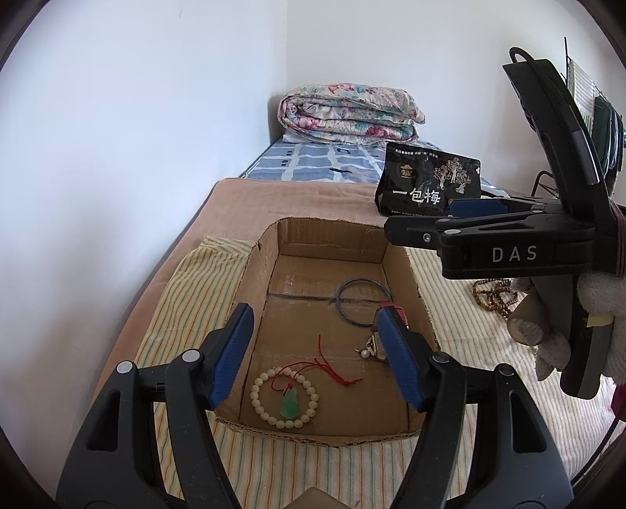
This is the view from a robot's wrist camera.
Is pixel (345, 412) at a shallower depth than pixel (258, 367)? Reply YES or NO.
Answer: YES.
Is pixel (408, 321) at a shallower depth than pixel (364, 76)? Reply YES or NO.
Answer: YES.
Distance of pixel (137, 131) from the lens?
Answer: 25.3 cm.
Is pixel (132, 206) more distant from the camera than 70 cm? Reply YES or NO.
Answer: NO.
